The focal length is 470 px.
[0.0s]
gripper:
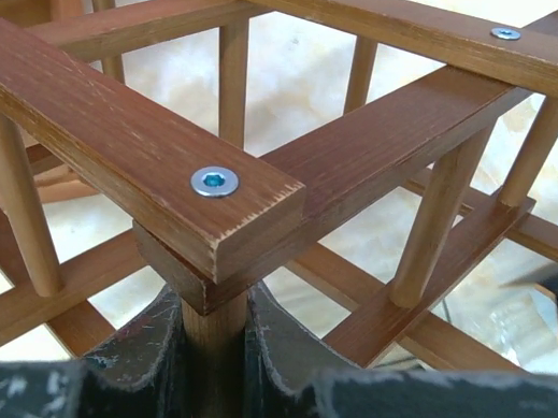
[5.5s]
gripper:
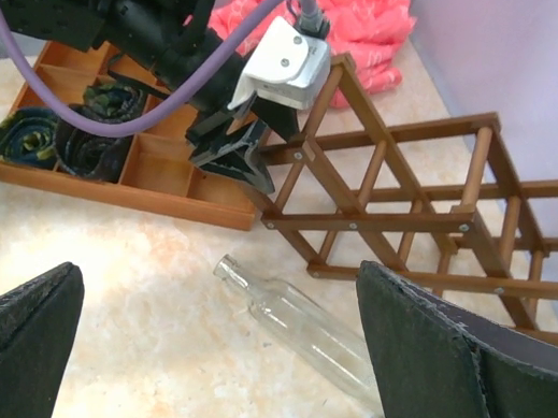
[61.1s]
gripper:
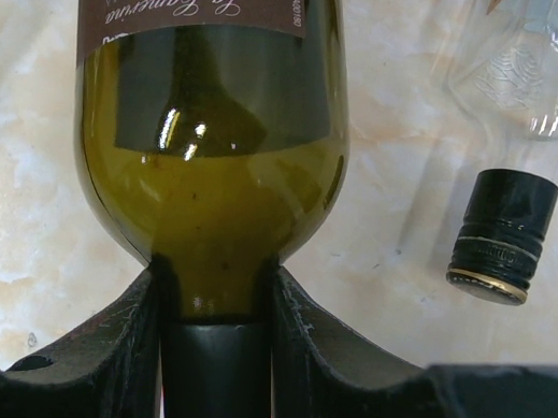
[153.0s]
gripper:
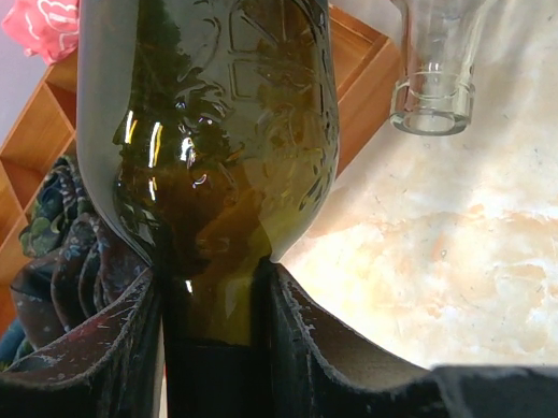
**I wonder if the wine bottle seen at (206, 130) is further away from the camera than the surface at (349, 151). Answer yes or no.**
no

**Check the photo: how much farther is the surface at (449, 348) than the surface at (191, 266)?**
11.7 cm

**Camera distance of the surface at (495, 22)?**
24.9 cm

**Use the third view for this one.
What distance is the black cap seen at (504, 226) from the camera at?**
18.0 cm

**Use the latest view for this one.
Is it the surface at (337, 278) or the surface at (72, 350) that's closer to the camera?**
the surface at (72, 350)

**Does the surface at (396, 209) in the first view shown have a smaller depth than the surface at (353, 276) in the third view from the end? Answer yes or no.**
yes

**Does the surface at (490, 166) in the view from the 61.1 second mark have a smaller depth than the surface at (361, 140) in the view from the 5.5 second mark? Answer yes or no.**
yes

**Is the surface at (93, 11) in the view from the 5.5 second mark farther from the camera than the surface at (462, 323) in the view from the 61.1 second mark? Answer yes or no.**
yes

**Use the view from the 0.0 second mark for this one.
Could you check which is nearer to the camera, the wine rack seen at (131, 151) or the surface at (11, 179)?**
the wine rack seen at (131, 151)

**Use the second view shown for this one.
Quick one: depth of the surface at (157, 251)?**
58.3 cm

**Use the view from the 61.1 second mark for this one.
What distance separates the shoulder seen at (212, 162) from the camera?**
10.1 cm

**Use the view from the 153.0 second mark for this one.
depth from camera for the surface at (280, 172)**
10.9 cm

